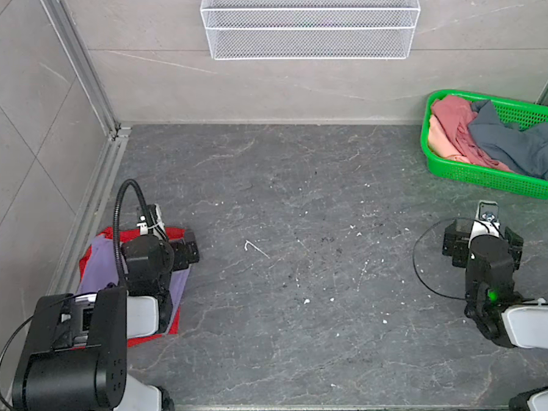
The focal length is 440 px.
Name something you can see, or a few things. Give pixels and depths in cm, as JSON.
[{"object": "dark grey t shirt", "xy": [538, 151], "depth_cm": 108.0}, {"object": "pink t shirt", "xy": [450, 135], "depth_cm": 105.9}, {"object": "green plastic basket", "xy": [512, 112], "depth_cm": 115.9}, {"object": "white wire mesh shelf", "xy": [234, 23], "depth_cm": 89.5}]
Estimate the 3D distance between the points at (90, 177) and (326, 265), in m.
0.679
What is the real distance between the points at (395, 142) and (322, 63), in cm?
29.3
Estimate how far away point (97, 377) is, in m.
0.444
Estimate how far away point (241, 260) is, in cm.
97.0
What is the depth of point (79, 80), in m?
1.104
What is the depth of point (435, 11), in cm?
100.8
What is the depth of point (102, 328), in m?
0.475
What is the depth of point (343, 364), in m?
0.833
